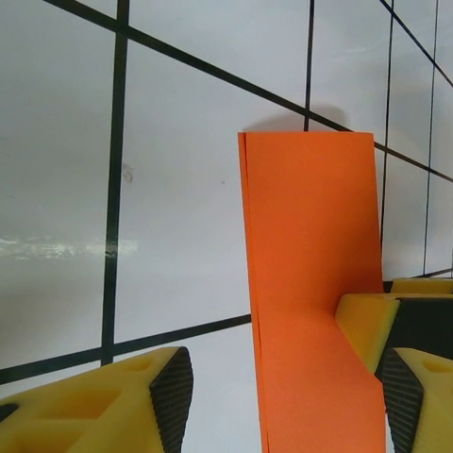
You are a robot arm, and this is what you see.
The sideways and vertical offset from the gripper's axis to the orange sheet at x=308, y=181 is 1.0 centimetres right and 1.3 centimetres up.
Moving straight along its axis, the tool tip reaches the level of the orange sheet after 10.1 centimetres.
